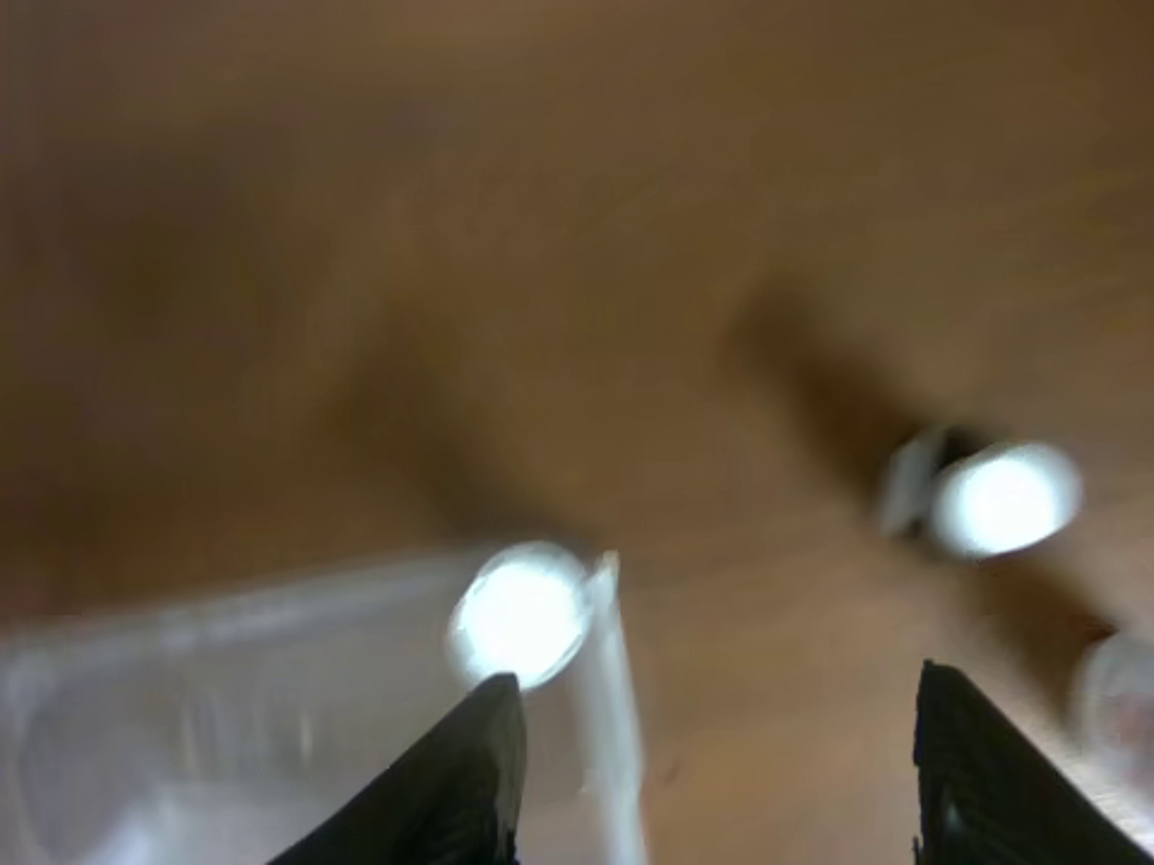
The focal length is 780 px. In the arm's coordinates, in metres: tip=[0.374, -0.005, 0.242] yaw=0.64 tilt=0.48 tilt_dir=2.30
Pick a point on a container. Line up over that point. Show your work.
Container: at (155, 736)
Spot straight below the gripper: (719, 536)
Gap right in the picture ≈ -0.262 m
Gap up in the picture ≈ -0.096 m
Picture right, in the arm's axes = (cos(yaw), sin(yaw)) = (cos(0.64), sin(0.64)) = (0.802, 0.597)
Picture up, in the arm's axes = (-sin(yaw), cos(yaw)) = (-0.597, 0.802)
Move = gap right × picture right + gap up × picture up = -0.262 × (0.802, 0.597) + (-0.096) × (-0.597, 0.802) = (-0.153, -0.233) m
Goal = tip + move = (0.374, -0.005) + (-0.153, -0.233) = (0.221, -0.238) m
Length of the move = √((-0.153)² + (-0.233)²) = 0.279 m
Already lined up (within 0.02 m)? 0.279 ≥ 0.02, so no
